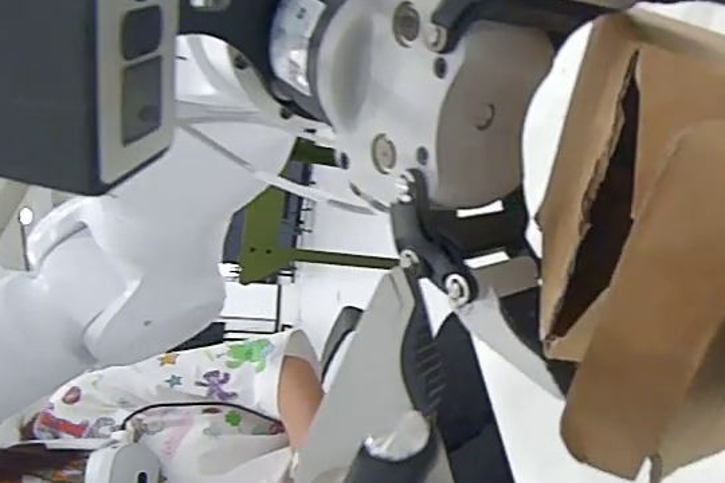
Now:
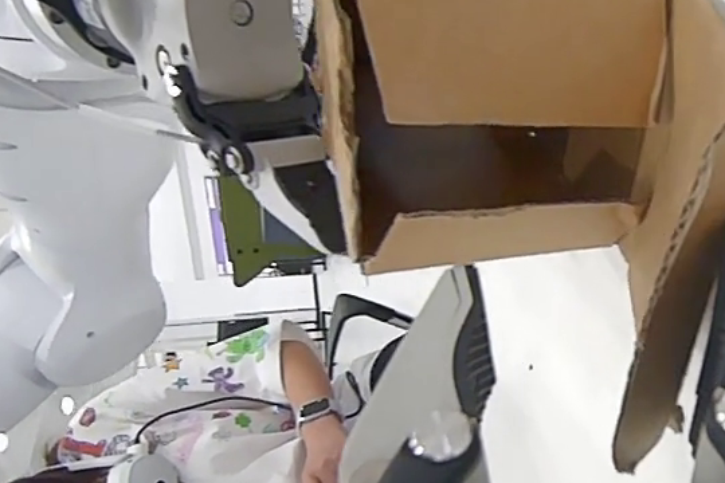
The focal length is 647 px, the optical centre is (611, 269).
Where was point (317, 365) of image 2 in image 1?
[314, 383]
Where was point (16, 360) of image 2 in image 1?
[66, 335]
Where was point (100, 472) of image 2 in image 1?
[79, 455]
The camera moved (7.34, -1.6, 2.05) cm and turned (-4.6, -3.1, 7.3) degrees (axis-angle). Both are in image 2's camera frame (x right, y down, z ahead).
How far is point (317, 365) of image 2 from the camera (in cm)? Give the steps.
Same point in image 1: (314, 383)
Lens distortion: small
With the camera's turn undone = (314, 383) rotated by (4.6, 3.1, -7.3) degrees = (372, 361)
Shift in x = 372 - 317 = 55 px
Pixels from centre = 372 - 611 = -239 px
Depth = (focal length * move right - pixels from centre * move ahead) / shift = (647 * 7.34 - (-239) * 2.05) / 55 = (4748.98 - (-489.95)) / 55 = 5238.93 / 55 = 95.3 cm
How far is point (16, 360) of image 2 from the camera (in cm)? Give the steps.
Same point in image 1: (66, 335)
Lens distortion: too large to triangulate
Estimated depth: about 44.7 cm
